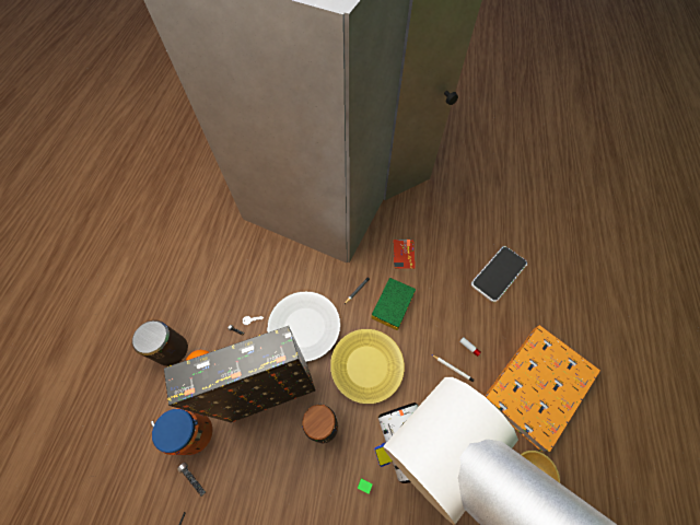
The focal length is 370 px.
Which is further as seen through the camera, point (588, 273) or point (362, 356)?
point (588, 273)

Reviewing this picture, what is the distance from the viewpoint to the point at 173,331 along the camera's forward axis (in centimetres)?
79.3

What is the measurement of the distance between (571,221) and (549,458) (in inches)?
24.27

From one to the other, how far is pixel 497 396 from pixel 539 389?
94 mm

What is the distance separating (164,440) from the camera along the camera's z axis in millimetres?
671

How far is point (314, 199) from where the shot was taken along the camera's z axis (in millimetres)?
772

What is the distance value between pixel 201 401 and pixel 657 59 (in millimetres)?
1816

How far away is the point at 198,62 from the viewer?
587mm

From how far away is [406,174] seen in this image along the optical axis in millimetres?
996

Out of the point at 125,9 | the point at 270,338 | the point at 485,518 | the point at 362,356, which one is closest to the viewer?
the point at 485,518

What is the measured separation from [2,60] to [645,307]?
218.5cm

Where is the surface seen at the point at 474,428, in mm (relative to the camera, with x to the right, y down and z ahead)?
(125, 166, 373)

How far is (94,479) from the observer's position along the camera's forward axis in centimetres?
73.7

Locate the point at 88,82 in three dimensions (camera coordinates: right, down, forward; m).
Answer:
(-0.905, -0.622, 1.283)

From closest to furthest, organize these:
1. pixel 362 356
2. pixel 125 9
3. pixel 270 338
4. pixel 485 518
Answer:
pixel 485 518 < pixel 270 338 < pixel 362 356 < pixel 125 9

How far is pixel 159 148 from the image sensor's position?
1.143m

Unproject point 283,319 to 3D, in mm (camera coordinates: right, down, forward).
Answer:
(-157, 136, 882)

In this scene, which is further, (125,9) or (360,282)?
(125,9)

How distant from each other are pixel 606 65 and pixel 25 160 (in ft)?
6.396

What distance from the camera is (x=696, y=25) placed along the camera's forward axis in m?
1.439

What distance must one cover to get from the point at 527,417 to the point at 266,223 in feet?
2.467

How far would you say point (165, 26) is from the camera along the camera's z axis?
0.554 metres
